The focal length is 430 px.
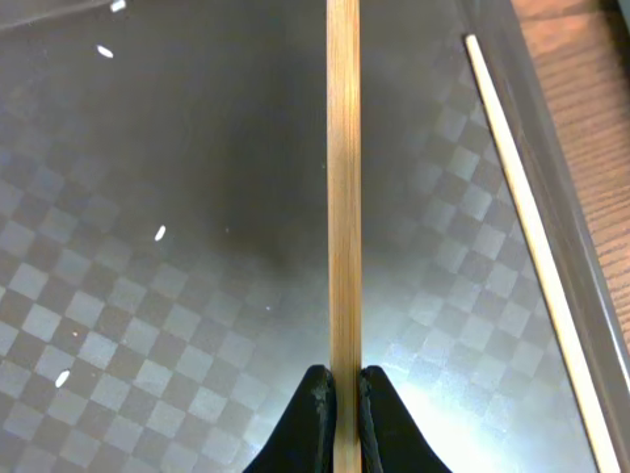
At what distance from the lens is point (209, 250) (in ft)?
0.585

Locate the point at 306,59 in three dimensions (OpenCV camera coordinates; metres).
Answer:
(-0.003, -0.075, 0.181)

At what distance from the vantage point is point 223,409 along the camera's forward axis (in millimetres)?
176

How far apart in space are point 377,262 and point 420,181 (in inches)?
1.52

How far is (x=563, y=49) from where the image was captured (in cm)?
18.1

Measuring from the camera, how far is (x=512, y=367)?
6.87 inches

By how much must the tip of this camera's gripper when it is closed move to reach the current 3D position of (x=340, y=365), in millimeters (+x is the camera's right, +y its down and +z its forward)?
(0, -4, 2)

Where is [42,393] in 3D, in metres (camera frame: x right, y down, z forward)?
(-0.108, 0.063, 0.177)

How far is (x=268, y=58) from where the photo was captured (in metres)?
0.181

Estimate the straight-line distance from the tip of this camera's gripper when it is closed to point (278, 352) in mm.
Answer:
85

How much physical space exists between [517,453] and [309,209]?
0.136 m

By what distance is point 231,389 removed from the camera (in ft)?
0.578

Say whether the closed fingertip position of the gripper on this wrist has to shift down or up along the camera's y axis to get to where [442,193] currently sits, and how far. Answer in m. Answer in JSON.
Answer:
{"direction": "up", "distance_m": 0.052}

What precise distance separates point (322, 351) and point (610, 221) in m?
0.139

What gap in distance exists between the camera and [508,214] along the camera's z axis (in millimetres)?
177

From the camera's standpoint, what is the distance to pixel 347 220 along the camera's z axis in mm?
97

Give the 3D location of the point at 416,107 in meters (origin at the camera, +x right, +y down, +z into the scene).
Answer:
(0.044, -0.055, 0.180)

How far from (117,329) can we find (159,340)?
0.057 ft

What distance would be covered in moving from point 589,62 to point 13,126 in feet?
0.811

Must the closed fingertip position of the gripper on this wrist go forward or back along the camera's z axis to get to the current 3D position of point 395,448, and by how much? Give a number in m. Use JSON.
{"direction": "back", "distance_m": 0.036}

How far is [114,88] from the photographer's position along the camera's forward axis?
18.2cm

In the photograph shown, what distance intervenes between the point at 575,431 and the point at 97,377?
0.200m
